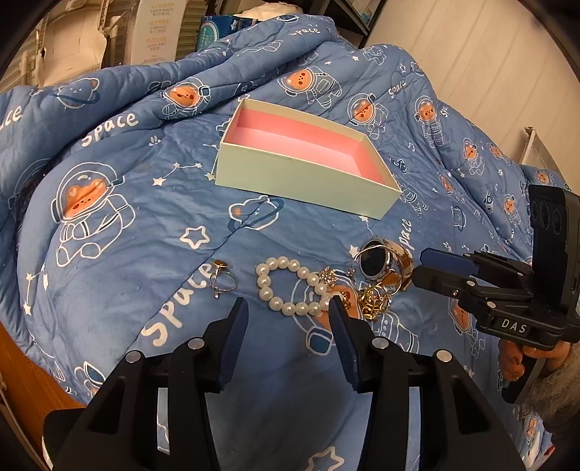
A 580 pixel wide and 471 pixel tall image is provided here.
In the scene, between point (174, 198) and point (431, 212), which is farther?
point (431, 212)

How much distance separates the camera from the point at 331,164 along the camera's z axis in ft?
1.000

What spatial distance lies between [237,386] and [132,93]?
1.058 ft

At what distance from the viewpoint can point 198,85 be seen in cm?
24.0

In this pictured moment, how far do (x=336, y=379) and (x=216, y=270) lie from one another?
0.369 feet

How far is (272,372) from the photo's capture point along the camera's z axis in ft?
0.389

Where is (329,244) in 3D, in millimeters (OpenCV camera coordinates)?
(38, 0, 207)

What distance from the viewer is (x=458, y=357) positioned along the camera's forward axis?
0.167m

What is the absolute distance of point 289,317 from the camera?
147 mm

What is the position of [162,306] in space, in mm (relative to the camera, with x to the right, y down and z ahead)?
(-80, 39, 119)

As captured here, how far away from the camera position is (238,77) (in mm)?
267

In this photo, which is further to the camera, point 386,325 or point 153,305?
point 386,325

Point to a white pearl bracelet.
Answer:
(290, 284)

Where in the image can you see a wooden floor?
(21, 366)

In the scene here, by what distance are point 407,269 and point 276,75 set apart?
39.2cm

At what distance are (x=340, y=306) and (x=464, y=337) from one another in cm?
21.9

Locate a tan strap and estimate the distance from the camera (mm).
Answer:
(406,259), 220 mm

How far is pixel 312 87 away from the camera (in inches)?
12.29

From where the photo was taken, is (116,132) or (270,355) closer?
(270,355)

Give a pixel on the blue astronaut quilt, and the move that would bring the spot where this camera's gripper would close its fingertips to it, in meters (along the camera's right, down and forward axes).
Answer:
(108, 217), offset (-0.144, -0.056, 0.002)

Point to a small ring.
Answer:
(222, 279)

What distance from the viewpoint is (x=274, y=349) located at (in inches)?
5.09
